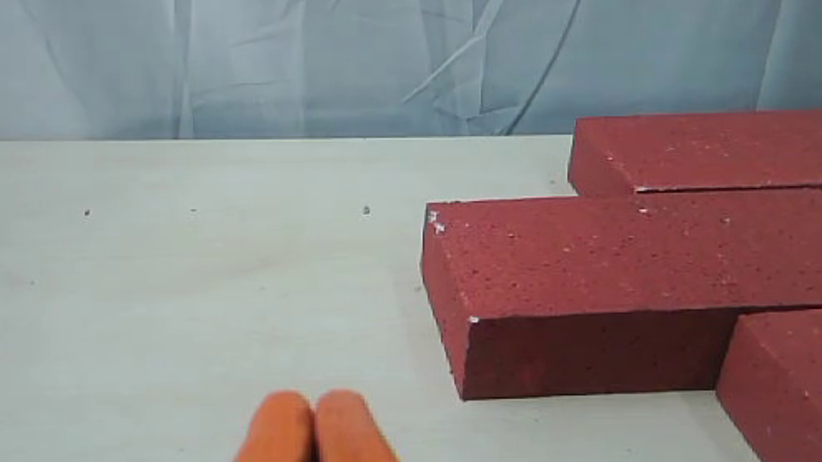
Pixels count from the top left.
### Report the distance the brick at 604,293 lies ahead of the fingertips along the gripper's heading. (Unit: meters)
about 0.26 meters

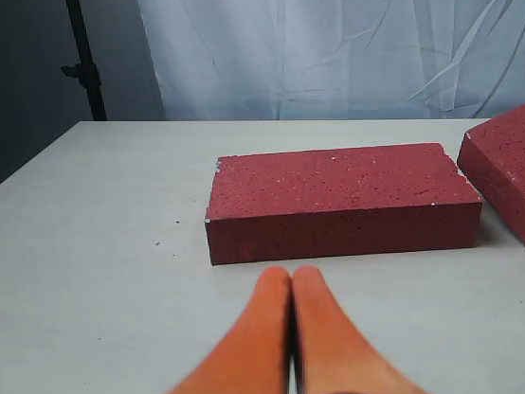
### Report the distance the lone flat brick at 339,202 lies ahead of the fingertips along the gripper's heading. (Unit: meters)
about 0.27 meters

